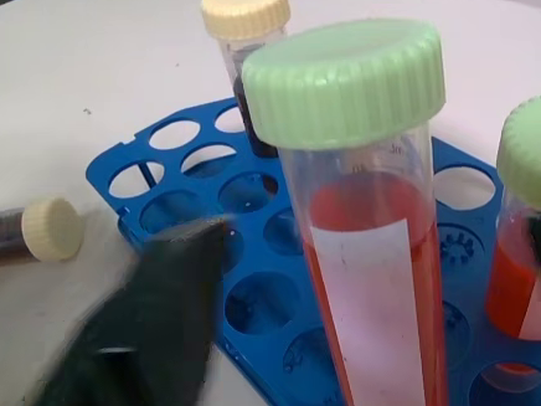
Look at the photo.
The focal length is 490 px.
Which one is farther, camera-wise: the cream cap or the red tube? the cream cap
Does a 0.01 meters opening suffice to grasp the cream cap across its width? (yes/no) no
